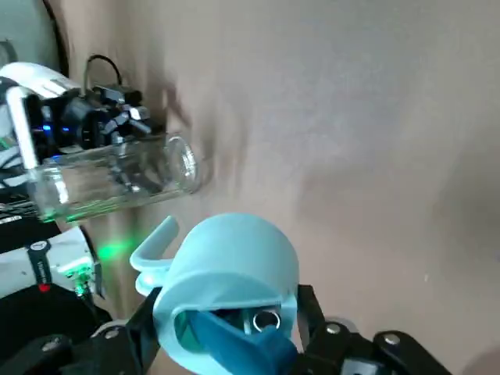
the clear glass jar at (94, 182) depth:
31 cm.
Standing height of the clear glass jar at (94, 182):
16 cm.
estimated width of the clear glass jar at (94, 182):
7 cm.
